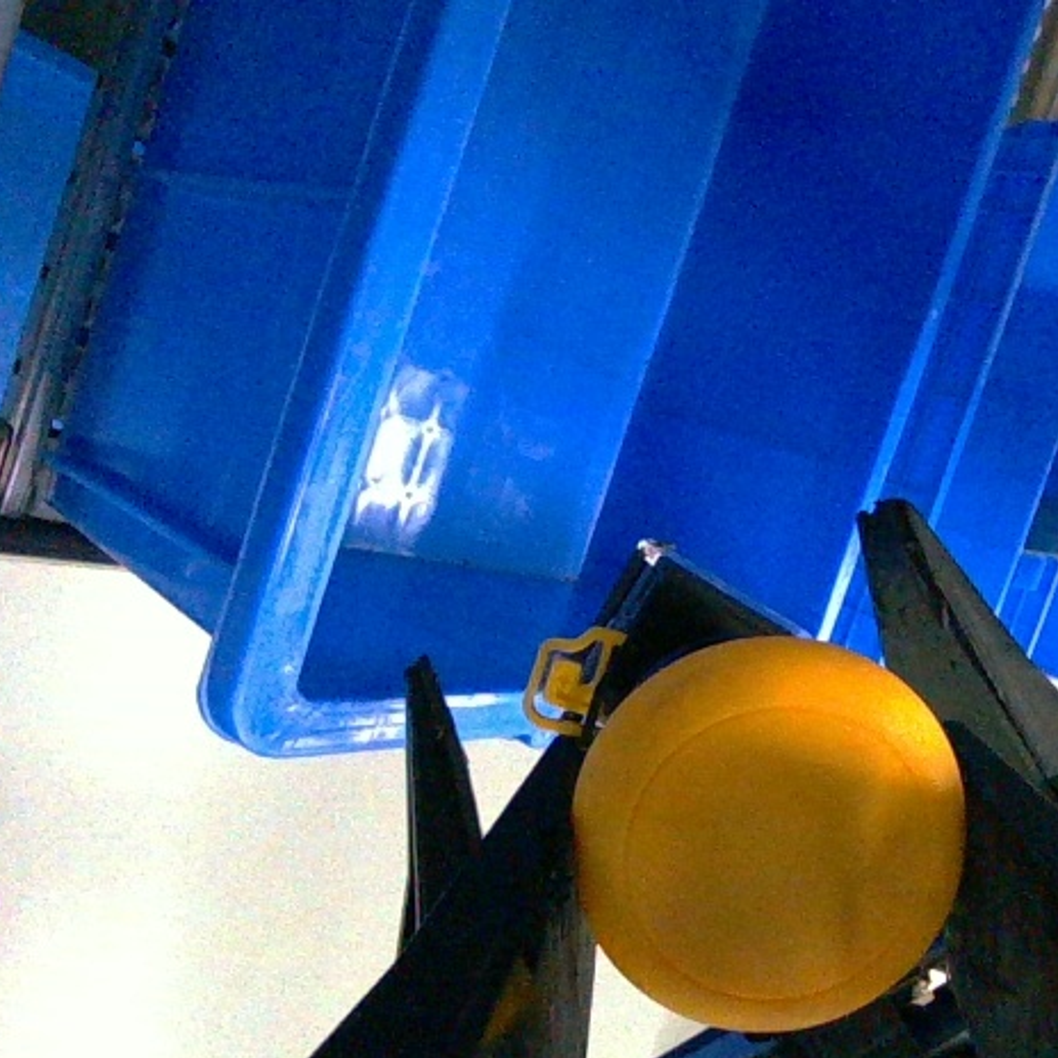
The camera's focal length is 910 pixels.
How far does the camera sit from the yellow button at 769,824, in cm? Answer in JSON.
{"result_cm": 8.1}
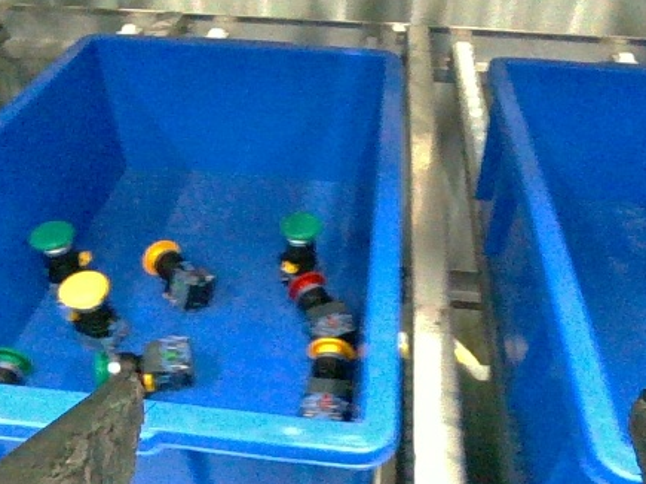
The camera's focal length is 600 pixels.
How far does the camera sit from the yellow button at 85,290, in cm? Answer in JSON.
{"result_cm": 48.5}
